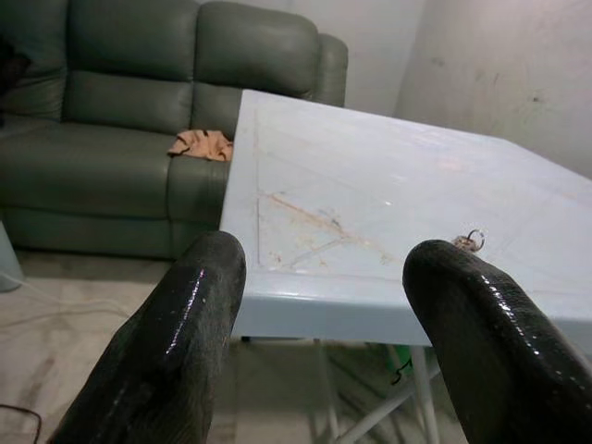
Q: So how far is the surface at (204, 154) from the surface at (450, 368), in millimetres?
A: Roughly 1226 millimetres in a straight line.
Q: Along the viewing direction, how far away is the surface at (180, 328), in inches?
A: 2.4 inches.
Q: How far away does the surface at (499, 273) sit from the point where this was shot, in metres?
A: That's 0.078 metres.
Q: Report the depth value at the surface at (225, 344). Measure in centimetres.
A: It's about 8.6 centimetres away.
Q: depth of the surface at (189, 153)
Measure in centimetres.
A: 122.5 centimetres, roughly.
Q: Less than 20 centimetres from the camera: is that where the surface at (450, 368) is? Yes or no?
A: Yes
